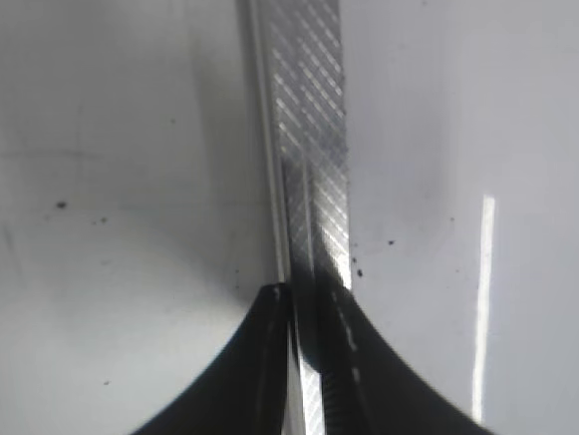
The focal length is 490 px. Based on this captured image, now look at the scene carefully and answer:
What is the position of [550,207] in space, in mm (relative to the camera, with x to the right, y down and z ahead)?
(71, -3, 134)

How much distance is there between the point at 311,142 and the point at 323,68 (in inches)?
0.60

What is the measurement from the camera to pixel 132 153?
0.334 ft

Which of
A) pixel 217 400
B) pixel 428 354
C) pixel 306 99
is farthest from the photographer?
pixel 428 354

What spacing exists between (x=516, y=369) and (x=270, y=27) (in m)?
0.125

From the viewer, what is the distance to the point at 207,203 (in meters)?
0.108

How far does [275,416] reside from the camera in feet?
0.291

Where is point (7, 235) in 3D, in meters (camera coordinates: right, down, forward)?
(-0.059, 0.004, 0.103)

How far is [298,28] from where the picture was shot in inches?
3.75

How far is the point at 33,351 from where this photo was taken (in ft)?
0.375

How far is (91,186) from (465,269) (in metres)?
0.095

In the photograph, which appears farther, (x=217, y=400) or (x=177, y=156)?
(x=177, y=156)

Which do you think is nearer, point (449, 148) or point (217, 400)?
point (217, 400)

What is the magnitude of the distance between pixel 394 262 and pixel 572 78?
0.064 metres

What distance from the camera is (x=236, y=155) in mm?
106

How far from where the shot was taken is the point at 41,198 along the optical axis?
0.102 m

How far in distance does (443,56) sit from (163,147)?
0.066 metres

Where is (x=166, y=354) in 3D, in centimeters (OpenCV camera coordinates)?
(-3.0, 3.4, 12.4)

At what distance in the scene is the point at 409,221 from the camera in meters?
0.121

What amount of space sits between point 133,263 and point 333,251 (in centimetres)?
4.5

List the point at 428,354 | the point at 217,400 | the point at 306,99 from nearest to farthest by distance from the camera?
the point at 217,400 → the point at 306,99 → the point at 428,354

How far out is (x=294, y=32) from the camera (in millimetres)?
95

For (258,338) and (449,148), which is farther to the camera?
(449,148)
